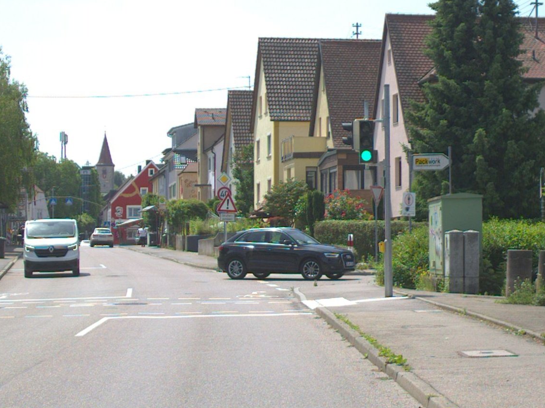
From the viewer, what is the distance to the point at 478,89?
191 ft

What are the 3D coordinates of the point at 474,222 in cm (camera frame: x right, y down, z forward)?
(450, 42, 3657)

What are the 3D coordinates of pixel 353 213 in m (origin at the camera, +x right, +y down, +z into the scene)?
(3.29, 0.37, 66.67)

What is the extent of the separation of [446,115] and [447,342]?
39524 millimetres

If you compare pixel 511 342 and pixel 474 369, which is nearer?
pixel 474 369

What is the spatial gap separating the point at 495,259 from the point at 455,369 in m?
20.7

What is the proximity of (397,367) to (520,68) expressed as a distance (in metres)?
42.7

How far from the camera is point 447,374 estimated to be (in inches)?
598

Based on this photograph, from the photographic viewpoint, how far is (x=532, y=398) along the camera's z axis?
42.6 feet

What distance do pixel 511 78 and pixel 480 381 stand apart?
44130 mm

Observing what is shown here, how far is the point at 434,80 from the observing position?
71.6 meters

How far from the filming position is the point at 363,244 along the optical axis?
56.4 metres

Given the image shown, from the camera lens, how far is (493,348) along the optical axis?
59.5ft

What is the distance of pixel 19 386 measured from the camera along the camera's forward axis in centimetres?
1555

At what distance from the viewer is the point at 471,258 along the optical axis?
35.4 meters

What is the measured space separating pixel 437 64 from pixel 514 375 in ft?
191

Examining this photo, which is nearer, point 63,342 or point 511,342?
point 511,342

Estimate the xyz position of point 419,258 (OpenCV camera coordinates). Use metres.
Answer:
(3.60, 1.33, 40.09)

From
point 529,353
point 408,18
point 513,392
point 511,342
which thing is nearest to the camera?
point 513,392

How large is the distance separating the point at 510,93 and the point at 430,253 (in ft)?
60.3

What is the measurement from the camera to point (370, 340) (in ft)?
66.2

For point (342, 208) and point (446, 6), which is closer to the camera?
point (446, 6)

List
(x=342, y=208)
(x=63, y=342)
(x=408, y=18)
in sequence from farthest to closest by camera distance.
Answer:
(x=408, y=18) > (x=342, y=208) > (x=63, y=342)
